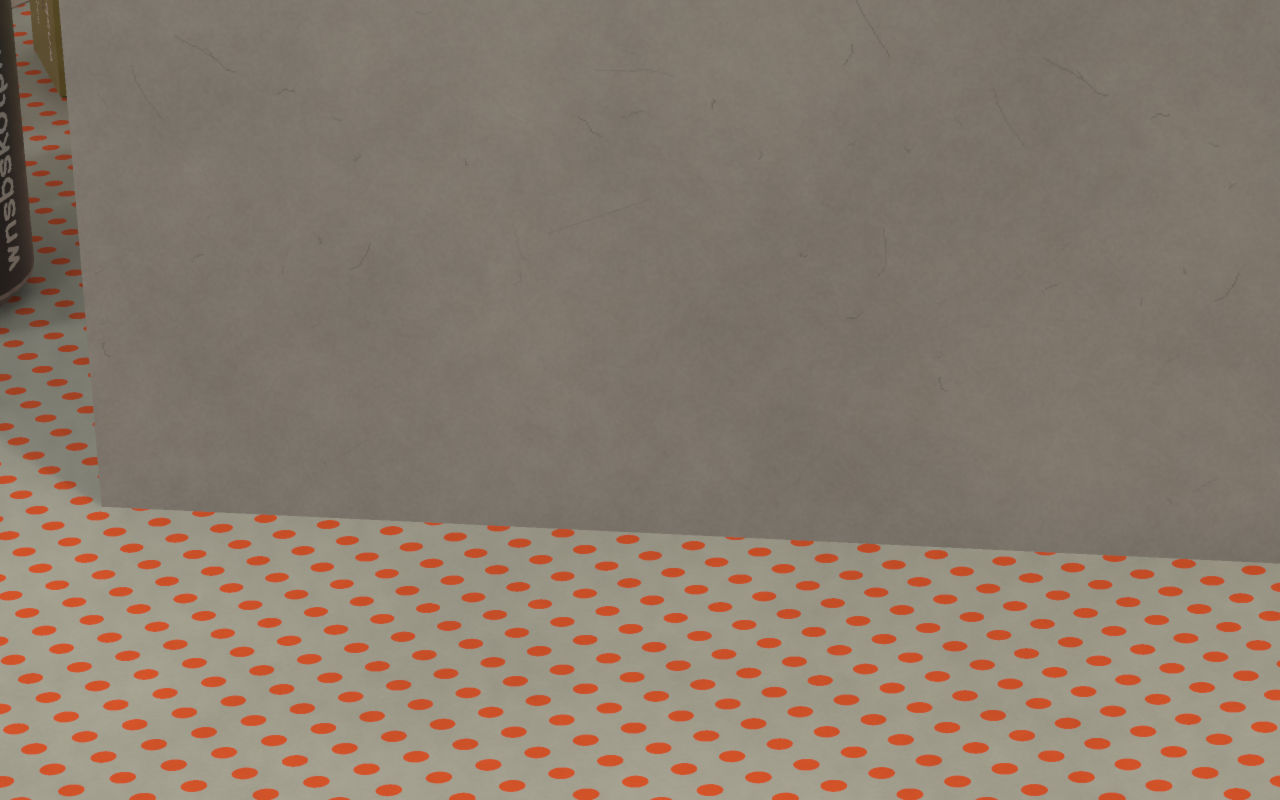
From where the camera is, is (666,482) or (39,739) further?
(666,482)

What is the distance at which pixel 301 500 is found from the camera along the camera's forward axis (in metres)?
0.74

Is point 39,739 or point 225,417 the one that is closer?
point 39,739

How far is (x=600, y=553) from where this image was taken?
0.72 metres

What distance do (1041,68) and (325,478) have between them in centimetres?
14.9

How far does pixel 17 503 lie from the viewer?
29.53 inches

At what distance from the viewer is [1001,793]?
63.0 centimetres

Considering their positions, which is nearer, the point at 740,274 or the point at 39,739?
the point at 39,739

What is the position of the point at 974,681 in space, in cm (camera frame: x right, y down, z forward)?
(5.4, 4.5, 66.8)

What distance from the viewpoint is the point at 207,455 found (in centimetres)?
73.9

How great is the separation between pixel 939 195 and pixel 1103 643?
80mm

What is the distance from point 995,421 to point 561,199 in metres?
0.08

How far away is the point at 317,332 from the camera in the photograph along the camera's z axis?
727 mm

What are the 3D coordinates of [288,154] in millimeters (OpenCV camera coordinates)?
(-60, -42, 715)

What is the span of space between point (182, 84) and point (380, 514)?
84 mm

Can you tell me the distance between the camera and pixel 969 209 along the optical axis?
0.69 meters

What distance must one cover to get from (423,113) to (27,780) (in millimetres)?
137

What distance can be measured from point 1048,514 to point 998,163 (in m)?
0.06

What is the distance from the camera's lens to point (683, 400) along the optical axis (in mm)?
718

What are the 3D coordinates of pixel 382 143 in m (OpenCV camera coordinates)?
(-0.044, -0.044, 0.711)

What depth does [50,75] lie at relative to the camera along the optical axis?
0.99 meters
